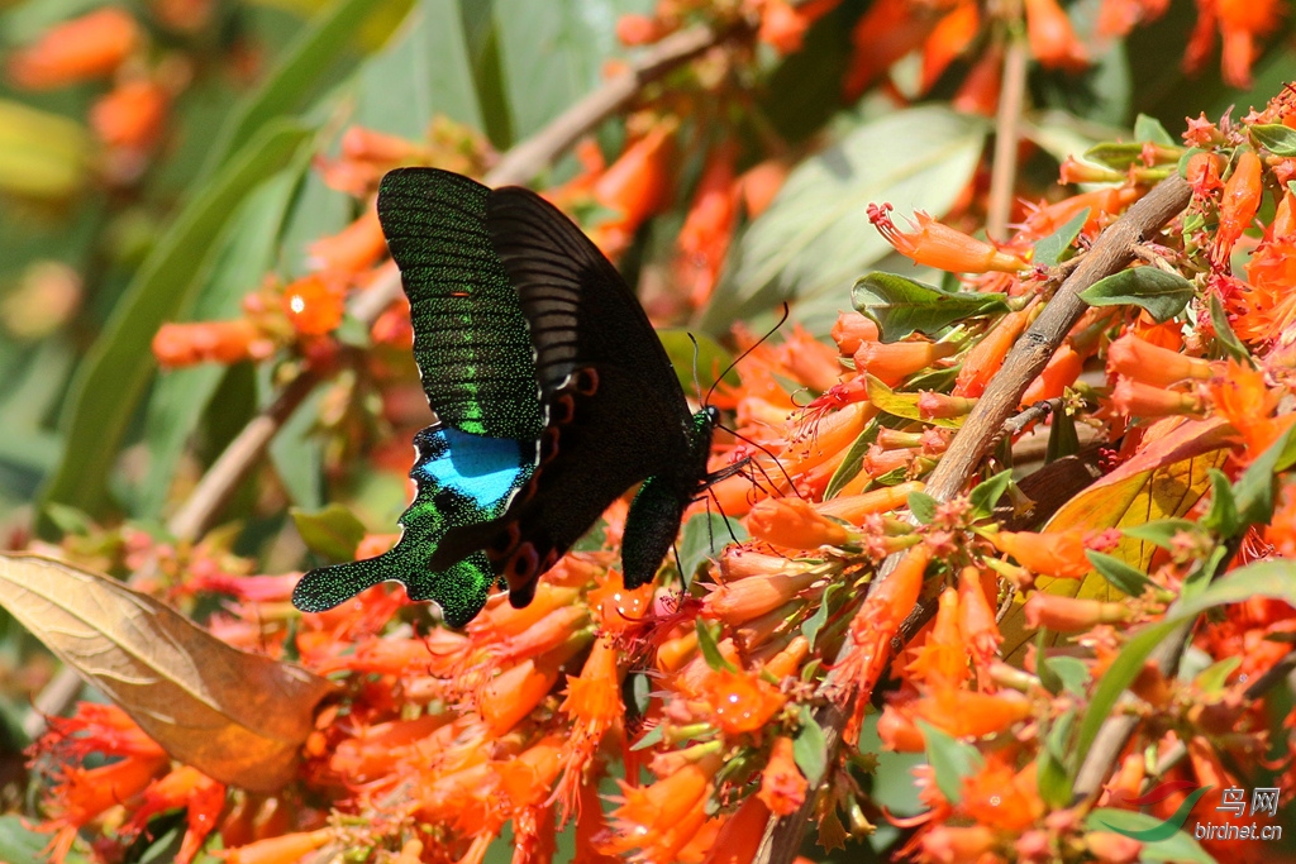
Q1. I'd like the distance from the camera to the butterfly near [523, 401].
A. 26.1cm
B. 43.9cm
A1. A. 26.1cm

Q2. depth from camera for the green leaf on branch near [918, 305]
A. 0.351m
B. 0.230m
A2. B. 0.230m

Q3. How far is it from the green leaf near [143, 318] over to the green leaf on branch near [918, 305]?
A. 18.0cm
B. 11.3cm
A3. A. 18.0cm

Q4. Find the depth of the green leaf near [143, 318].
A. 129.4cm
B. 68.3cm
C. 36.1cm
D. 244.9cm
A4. C. 36.1cm

